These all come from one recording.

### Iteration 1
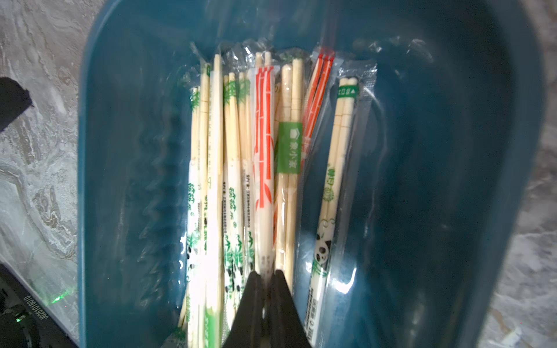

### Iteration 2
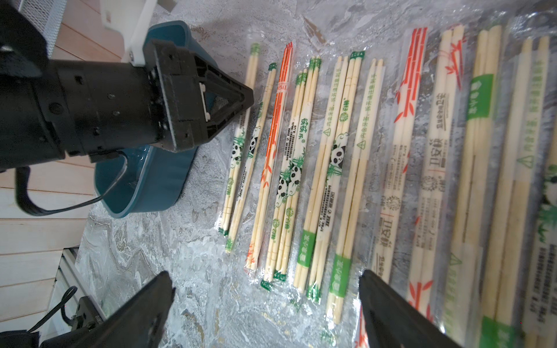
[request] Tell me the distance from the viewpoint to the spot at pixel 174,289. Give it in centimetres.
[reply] Approx. 25.5 centimetres.
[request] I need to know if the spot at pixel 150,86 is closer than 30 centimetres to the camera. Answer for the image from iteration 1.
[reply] Yes.
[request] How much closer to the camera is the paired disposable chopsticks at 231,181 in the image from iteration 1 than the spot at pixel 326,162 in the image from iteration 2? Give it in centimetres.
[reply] 5.8 centimetres.
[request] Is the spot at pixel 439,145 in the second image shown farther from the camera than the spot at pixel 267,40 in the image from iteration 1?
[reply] Yes.
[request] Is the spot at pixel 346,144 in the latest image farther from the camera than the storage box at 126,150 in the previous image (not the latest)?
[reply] Yes.
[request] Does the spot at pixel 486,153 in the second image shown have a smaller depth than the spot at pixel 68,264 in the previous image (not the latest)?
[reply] Yes.
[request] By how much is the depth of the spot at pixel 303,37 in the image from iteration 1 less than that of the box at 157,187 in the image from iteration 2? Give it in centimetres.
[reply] 13.6 centimetres.
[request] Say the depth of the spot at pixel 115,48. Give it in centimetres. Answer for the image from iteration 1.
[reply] Approx. 8.7 centimetres.
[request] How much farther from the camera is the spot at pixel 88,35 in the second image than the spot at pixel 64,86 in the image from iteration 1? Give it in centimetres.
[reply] 29.5 centimetres.
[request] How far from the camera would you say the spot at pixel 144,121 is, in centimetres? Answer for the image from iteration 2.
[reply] Approx. 14.2 centimetres.
